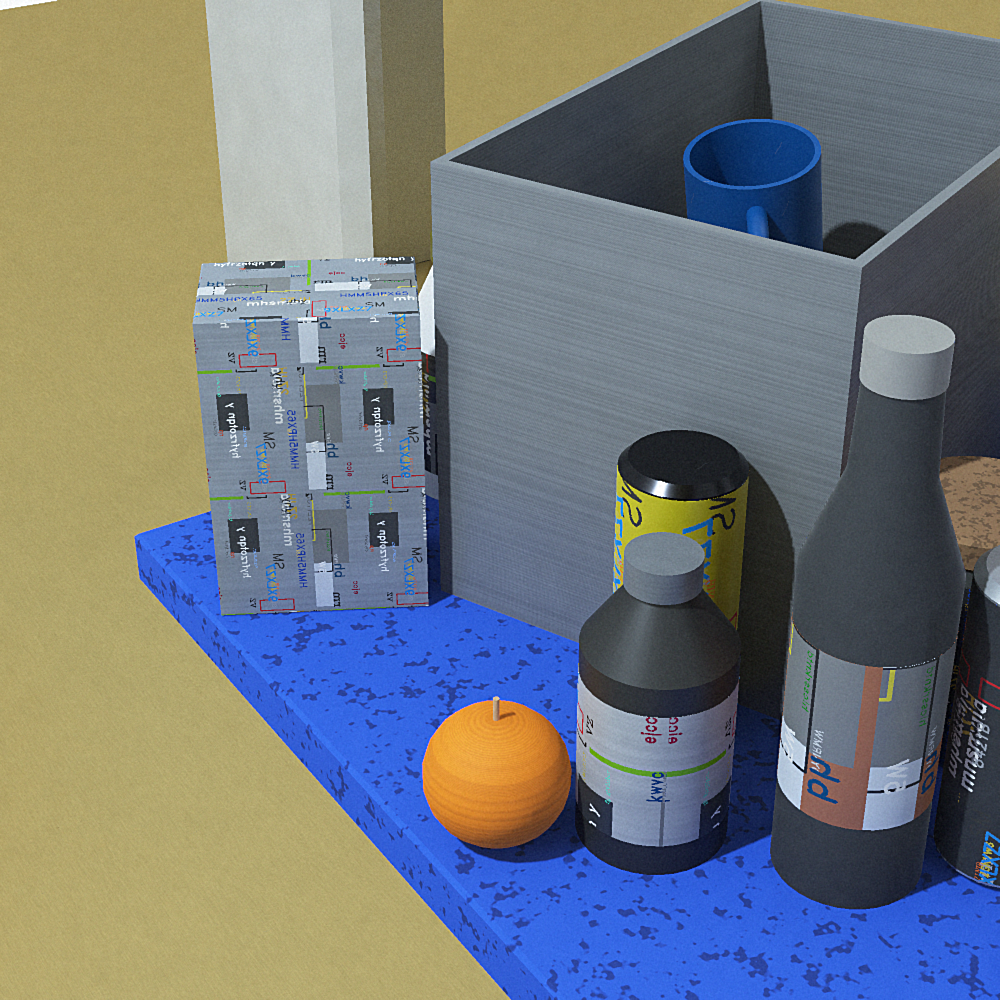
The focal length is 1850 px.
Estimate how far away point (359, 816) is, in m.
0.79
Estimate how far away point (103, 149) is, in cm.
410.7
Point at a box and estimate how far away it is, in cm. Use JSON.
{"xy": [313, 433], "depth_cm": 83.5}
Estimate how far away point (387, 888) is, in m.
2.08
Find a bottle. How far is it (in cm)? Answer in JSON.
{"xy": [656, 714], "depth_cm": 68.7}
